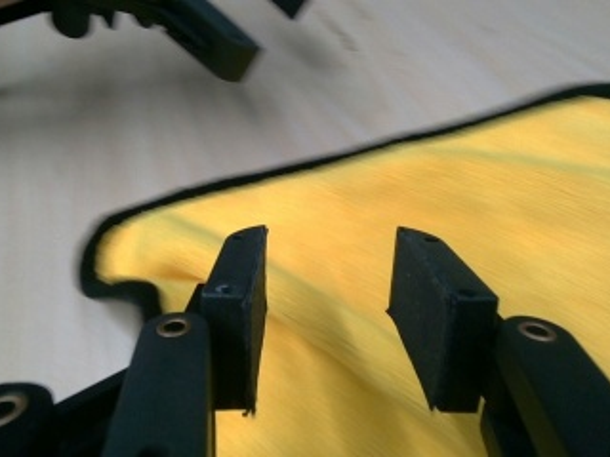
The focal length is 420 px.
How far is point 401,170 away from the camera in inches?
8.05

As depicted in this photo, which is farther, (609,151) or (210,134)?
(210,134)

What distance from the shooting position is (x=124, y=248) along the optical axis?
0.197 m

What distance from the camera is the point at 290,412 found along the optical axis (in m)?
0.147

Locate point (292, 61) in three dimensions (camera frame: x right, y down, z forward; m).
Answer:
(-0.008, -0.106, 0.262)

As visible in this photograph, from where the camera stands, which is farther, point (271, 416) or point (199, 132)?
point (199, 132)

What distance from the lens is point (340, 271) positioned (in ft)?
0.581

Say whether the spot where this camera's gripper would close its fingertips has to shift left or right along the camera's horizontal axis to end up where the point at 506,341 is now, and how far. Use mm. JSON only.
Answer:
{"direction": "right", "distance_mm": 28}

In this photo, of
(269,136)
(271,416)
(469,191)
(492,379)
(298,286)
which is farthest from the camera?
(269,136)

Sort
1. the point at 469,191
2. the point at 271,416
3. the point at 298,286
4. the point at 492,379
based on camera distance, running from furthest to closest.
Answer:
1. the point at 469,191
2. the point at 298,286
3. the point at 271,416
4. the point at 492,379

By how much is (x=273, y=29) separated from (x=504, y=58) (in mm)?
148

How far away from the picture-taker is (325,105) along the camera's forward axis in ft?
0.776

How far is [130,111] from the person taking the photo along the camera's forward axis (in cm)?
25.7

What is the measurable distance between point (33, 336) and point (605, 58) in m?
0.321

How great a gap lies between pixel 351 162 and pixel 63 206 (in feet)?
0.512

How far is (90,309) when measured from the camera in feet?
0.598

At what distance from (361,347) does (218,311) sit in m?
0.093

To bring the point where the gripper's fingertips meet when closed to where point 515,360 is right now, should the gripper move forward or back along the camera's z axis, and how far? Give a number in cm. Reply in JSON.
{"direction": "back", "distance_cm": 4.9}

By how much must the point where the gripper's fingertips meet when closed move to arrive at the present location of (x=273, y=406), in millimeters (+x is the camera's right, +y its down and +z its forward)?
(-16, 58, 37)

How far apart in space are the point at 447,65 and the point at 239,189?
14.1 centimetres

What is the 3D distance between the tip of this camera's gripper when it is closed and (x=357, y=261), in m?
0.069

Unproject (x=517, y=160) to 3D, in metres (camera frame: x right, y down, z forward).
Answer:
(0.100, -0.032, 0.199)

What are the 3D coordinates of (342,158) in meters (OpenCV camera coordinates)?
(0.019, -0.036, 0.214)

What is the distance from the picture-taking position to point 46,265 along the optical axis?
0.198m

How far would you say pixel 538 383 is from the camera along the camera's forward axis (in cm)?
5.8

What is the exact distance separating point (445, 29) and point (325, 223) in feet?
0.525

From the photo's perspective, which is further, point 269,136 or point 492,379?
point 269,136
